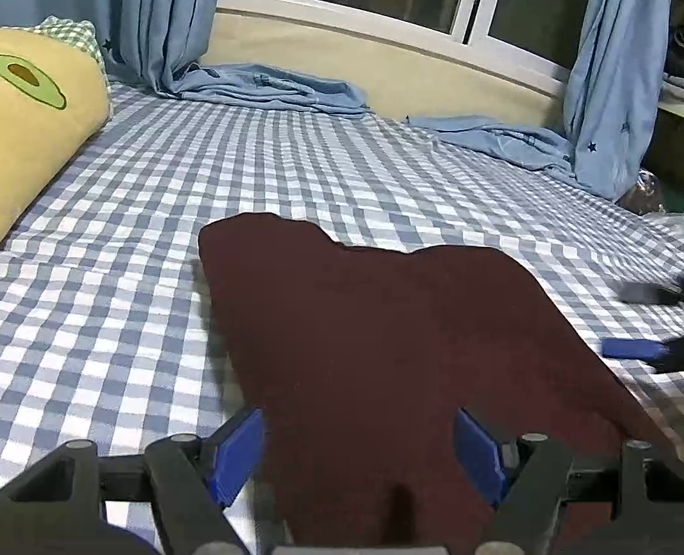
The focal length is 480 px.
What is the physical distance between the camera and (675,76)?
3.767 ft

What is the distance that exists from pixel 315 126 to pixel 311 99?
177mm

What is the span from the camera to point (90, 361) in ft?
0.868

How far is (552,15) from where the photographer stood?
137.1cm

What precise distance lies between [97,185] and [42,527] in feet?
1.733

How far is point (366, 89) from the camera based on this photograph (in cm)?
133.4

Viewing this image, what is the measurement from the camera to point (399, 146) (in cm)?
103.6

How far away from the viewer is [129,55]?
39.98 inches

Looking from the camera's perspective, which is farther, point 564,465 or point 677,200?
point 677,200

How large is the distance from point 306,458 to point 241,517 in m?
0.041

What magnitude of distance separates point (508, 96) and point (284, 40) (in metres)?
0.725

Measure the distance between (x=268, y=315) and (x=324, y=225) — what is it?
0.245m

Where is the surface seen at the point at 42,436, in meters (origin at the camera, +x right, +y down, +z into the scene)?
(-0.158, 0.081, 0.206)

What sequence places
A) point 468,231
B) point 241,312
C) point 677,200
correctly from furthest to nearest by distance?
1. point 677,200
2. point 468,231
3. point 241,312

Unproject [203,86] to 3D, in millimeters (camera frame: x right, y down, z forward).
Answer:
(-340, -469, 1074)

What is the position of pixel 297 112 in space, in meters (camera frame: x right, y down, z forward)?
(-0.113, -0.412, 1.141)

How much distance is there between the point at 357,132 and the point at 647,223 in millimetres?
772

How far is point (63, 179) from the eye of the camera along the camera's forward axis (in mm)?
500

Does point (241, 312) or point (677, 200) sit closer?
point (241, 312)

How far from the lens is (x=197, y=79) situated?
3.554 feet

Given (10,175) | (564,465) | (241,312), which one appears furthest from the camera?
(10,175)

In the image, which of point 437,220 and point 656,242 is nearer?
point 437,220

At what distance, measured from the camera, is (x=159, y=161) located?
0.611 meters
